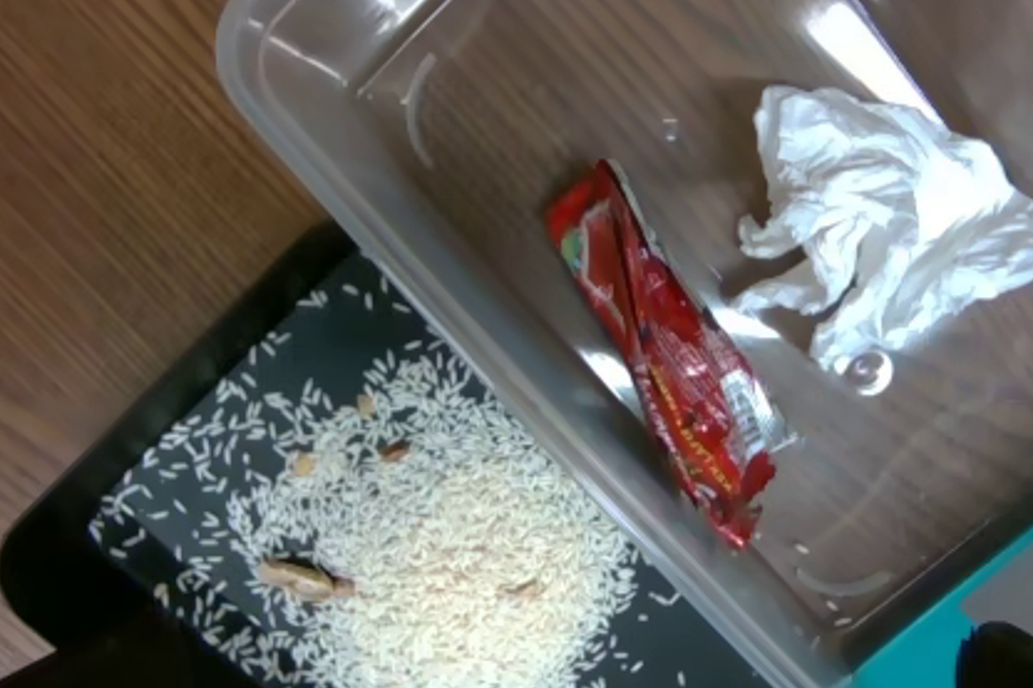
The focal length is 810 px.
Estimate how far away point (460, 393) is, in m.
0.302
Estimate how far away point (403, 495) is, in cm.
30.8
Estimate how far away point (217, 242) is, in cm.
28.9
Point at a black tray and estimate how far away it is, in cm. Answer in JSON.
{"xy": [73, 594], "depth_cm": 29.4}
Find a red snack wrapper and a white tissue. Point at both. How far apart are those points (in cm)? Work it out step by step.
Red snack wrapper: at (713, 420), depth ≈ 28.3 cm
White tissue: at (917, 232), depth ≈ 24.6 cm
Gap in the image plane ≈ 8.2 cm
Depth gap = 28.3 - 24.6 = 3.7 cm
Straight-line distance = √(gap in the image plane² + depth gap²) = √(8.2² + 3.7²) = 9.0 cm
